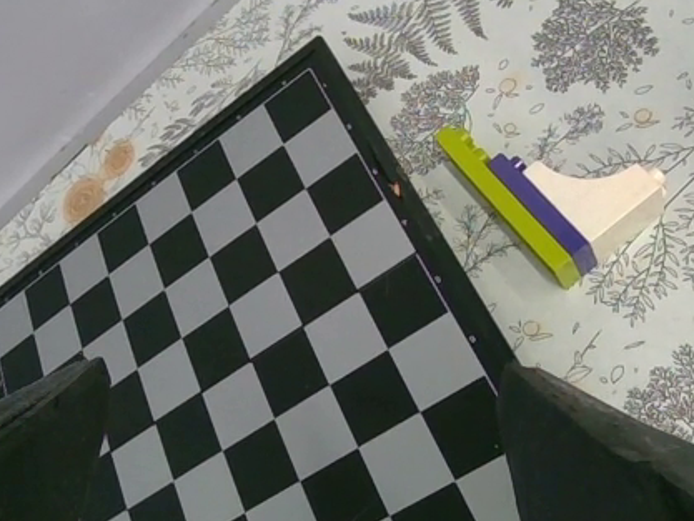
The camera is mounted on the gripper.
**How far apart, point to point, are the surface at (358, 287) and the surface at (543, 520) (cm)? Number only.**
25.5

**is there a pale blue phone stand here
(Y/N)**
N.

**does the surface at (120, 288) sit further than 30 centimeters away from the lens
(Y/N)**
Y.

